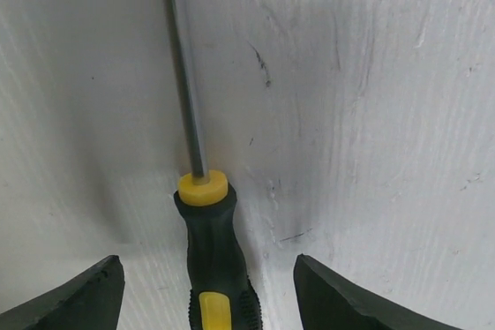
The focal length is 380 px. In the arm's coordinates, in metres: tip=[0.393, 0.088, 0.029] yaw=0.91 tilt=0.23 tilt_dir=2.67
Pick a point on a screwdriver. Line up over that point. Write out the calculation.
Screwdriver: pixel (224, 302)
Spot straight below the gripper: (209, 259)
Offset right in the image ≈ 0.006 m
Offset up in the image ≈ -0.006 m
Image right, in the arm's axes = (cos(yaw), sin(yaw)) = (cos(0.91), sin(0.91)) = (0.614, 0.790)
Image up, in the arm's axes = (-sin(yaw), cos(yaw)) = (-0.790, 0.614)
Move = offset right × image right + offset up × image up = 0.006 × (0.614, 0.790) + (-0.006) × (-0.790, 0.614) = (0.008, 0.001) m
New position = tip + move = (0.393, 0.088) + (0.008, 0.001) = (0.401, 0.089) m
Length of the move = √(0.008² + 0.001²) = 0.008 m
Lined up already (within 0.02 m)? 0.008 < 0.02, so yes
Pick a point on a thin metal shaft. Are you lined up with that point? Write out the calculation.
Thin metal shaft: pixel (177, 19)
Spot straight below the gripper: (209, 259)
Offset right in the image ≈ -0.007 m
Offset up in the image ≈ 0.084 m
Image right, in the arm's axes = (cos(yaw), sin(yaw)) = (cos(0.91), sin(0.91)) = (0.614, 0.790)
Image up, in the arm's axes = (-sin(yaw), cos(yaw)) = (-0.790, 0.614)
Move = offset right × image right + offset up × image up = -0.007 × (0.614, 0.790) + 0.084 × (-0.790, 0.614) = (-0.071, 0.046) m
New position = tip + move = (0.393, 0.088) + (-0.071, 0.046) = (0.322, 0.134) m
Length of the move = √((-0.071)² + 0.046²) = 0.085 m
Lined up (within 0.02 m)? 0.085 ≥ 0.02, so no
